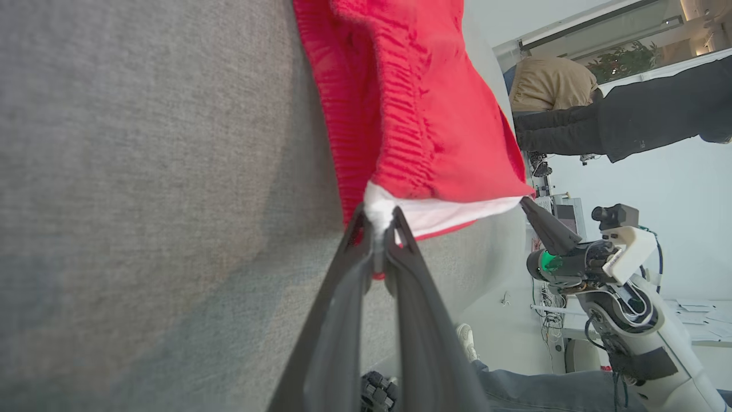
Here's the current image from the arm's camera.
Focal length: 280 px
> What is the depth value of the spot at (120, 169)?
0.074 m
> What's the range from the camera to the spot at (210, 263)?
0.093 m
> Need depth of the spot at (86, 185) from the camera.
0.069 m
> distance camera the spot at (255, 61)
0.105 m
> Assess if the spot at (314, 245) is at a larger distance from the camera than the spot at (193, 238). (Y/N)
Y
